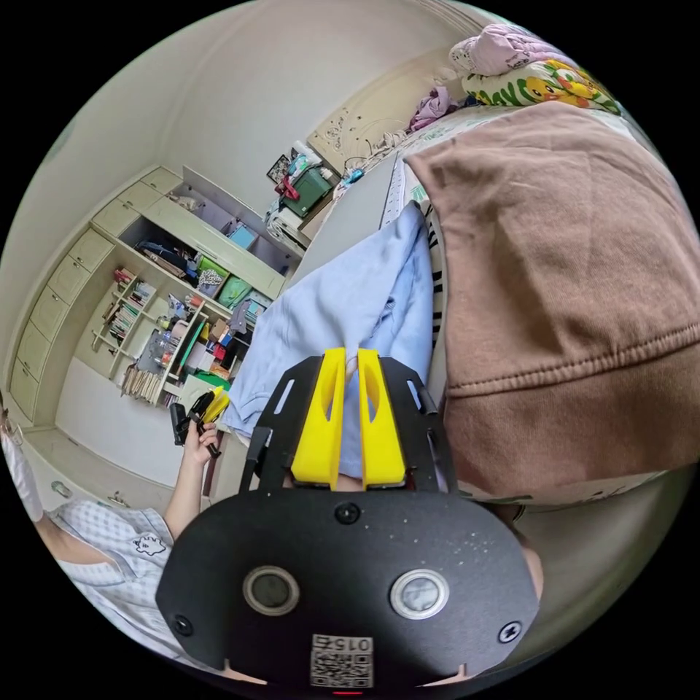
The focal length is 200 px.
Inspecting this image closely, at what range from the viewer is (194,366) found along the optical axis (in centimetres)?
284.4

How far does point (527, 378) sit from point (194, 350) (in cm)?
390.0

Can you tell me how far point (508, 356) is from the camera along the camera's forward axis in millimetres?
129

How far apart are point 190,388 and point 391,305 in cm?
327.5

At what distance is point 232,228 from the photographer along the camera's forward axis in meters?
3.38

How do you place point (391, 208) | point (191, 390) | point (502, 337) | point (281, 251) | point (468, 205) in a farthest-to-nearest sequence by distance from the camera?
point (281, 251) > point (191, 390) > point (391, 208) > point (468, 205) > point (502, 337)

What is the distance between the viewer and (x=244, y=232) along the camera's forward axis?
11.217 ft

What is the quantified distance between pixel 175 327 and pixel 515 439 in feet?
12.05

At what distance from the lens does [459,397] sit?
15.0cm

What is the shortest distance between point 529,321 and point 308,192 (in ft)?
11.09

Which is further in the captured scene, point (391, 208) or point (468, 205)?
point (391, 208)

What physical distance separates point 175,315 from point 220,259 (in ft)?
4.16

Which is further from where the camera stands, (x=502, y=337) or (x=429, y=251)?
(x=429, y=251)

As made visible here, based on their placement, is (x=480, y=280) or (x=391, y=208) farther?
(x=391, y=208)

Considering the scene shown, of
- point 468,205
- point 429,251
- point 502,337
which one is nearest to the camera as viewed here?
point 502,337

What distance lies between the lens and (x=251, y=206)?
9.892 ft

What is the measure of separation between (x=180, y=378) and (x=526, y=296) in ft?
12.08

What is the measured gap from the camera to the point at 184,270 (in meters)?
2.56

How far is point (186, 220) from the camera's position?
252.8cm

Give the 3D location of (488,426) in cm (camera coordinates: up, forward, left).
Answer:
(-5.3, 12.8, -10.6)

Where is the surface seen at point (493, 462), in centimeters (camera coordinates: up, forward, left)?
(-8.2, 12.3, -11.3)

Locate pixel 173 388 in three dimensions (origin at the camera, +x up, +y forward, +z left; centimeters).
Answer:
(-46.2, 234.8, 253.6)

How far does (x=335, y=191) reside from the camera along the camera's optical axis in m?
2.10
